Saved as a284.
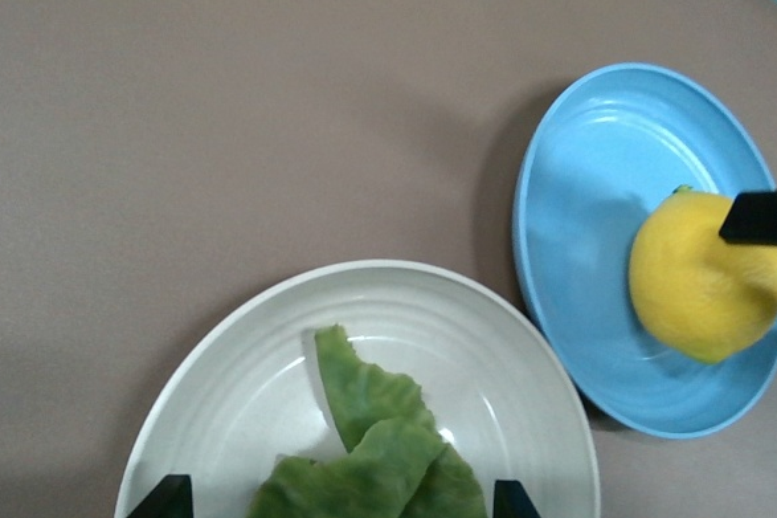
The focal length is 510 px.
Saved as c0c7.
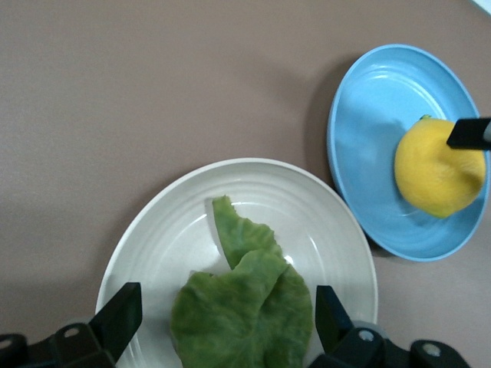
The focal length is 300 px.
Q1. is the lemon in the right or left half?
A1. right

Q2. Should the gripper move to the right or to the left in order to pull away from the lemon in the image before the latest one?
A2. left

